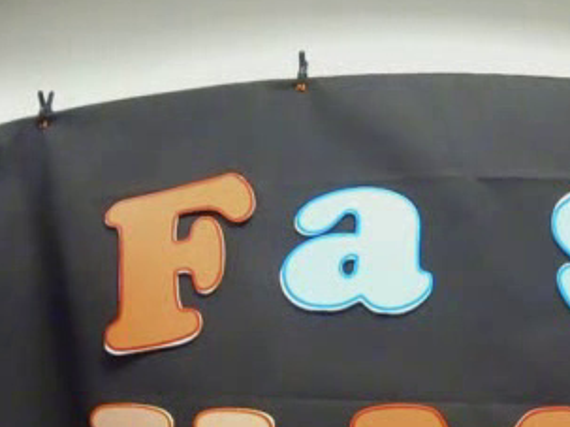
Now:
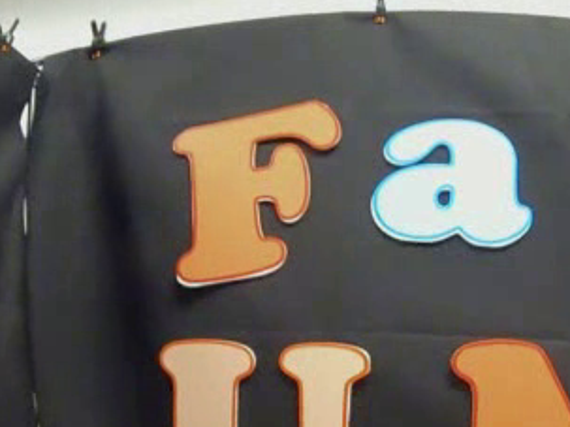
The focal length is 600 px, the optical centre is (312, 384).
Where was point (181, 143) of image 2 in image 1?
[112, 216]
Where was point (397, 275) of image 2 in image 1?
[304, 342]
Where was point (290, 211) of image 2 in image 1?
[206, 282]
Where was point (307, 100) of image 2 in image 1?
[226, 173]
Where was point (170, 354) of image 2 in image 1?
[99, 417]
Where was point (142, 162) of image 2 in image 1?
[78, 232]
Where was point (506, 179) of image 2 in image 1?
[410, 245]
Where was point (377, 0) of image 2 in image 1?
[299, 67]
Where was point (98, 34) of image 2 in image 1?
[45, 104]
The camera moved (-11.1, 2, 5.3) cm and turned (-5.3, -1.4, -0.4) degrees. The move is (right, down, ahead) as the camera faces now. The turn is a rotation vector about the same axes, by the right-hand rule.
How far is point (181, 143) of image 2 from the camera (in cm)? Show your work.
In image 1: (112, 216)
Lens distortion: too large to triangulate
Depth by eye ~ 91.8 cm
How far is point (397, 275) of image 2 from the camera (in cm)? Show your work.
In image 1: (304, 342)
Lens distortion: too large to triangulate
Depth by eye ~ 82.1 cm
